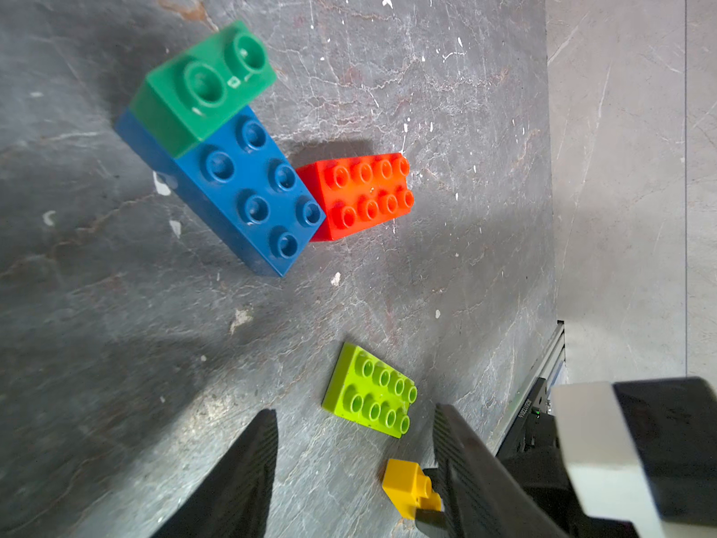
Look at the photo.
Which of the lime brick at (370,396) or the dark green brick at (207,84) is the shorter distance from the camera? dark green brick
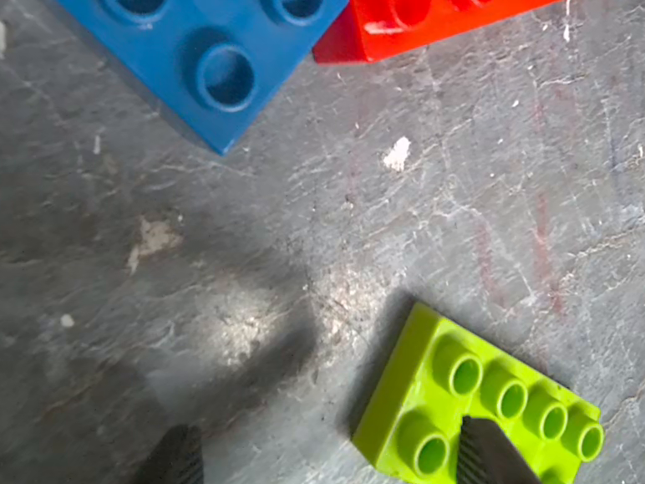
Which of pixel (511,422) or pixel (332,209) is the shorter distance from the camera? pixel (332,209)
